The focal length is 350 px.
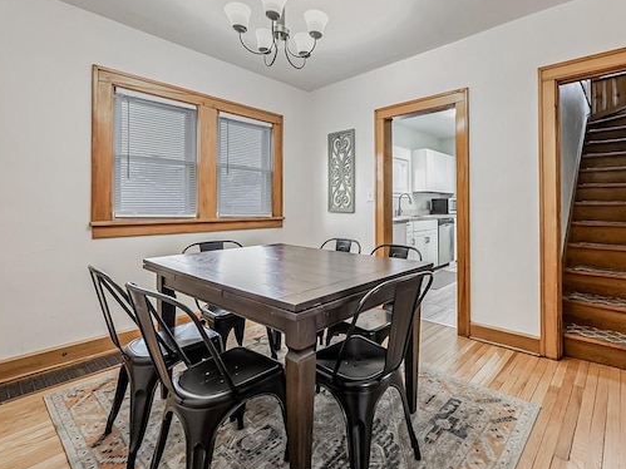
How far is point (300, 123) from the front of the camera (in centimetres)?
428

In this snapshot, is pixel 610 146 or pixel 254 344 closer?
pixel 254 344

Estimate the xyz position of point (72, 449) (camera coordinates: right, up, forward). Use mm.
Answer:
(-1140, -1020, 1706)

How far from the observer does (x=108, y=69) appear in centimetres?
275

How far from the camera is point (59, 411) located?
2018mm

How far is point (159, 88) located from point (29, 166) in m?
1.18

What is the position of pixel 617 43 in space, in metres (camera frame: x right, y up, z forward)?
(2.05, 1.29, 2.21)

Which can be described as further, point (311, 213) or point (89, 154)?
point (311, 213)

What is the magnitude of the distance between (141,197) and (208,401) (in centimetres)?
229

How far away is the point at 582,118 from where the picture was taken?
3981 mm

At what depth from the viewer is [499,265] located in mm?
2821

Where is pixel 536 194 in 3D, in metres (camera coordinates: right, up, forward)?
(1.73, 0.31, 2.59)

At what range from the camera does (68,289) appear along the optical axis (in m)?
2.64

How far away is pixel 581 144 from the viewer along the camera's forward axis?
12.8 ft

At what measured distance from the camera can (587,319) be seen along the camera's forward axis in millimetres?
2673

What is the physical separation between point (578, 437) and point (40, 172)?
11.9 feet

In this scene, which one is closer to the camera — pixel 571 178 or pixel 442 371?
pixel 442 371

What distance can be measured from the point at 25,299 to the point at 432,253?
528cm

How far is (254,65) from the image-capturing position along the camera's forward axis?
3.57 meters

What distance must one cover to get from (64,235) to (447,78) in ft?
11.1

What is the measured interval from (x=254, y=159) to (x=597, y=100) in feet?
16.3

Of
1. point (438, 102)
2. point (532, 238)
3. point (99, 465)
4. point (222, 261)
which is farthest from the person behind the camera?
point (438, 102)

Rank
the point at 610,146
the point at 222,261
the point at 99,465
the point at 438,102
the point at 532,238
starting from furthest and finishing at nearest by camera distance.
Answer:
the point at 610,146 > the point at 438,102 > the point at 532,238 > the point at 222,261 > the point at 99,465
